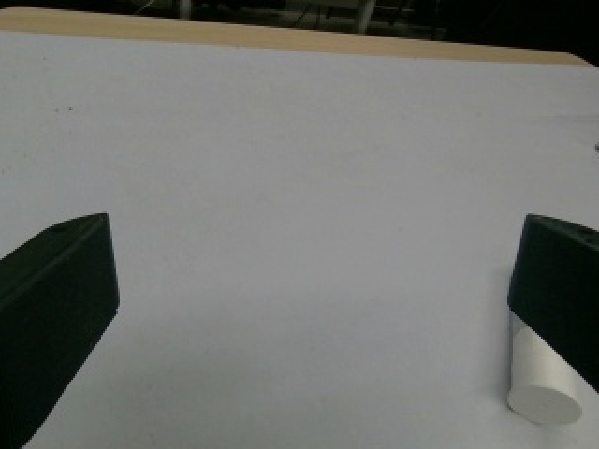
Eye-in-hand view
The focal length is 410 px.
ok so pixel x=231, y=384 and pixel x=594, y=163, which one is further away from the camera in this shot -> pixel x=594, y=163
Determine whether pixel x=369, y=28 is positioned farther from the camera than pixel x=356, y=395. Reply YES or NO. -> YES
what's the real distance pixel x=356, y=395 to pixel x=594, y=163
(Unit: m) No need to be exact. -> 0.35m
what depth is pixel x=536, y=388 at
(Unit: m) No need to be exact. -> 0.18m
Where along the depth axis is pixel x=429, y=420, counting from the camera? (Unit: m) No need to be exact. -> 0.18m
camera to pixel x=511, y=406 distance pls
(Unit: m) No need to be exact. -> 0.19m
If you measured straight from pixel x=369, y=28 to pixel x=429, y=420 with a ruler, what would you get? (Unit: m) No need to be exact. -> 2.20m
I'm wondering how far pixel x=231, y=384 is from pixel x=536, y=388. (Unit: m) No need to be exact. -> 0.13m
